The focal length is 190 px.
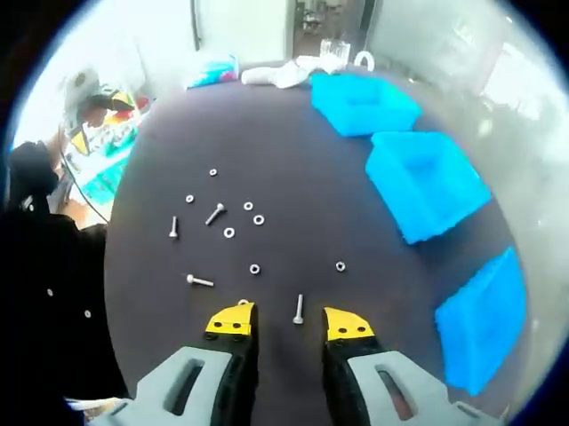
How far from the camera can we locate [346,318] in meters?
0.089

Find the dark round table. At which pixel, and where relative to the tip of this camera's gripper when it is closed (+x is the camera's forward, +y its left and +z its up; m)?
(293,151), offset (0.093, 0.012, 0.138)

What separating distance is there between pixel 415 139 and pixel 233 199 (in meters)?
0.232

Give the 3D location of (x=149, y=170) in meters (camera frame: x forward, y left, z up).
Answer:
(0.204, 0.205, 0.069)

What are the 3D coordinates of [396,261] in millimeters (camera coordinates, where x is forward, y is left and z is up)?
(163, -101, -42)

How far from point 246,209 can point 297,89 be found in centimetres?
28.2

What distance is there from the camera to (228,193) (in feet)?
0.620

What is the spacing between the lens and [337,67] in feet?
1.153

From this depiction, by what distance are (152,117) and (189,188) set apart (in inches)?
10.70

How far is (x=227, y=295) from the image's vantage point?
143 millimetres

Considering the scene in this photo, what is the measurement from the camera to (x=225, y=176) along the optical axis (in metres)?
0.199

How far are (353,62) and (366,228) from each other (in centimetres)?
68.8

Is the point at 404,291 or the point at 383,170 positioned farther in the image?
the point at 383,170

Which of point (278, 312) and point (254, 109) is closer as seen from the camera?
point (278, 312)

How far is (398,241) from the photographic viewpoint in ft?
0.565

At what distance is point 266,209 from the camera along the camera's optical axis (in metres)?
0.182

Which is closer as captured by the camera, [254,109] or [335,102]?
[335,102]

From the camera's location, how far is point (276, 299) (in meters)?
0.145
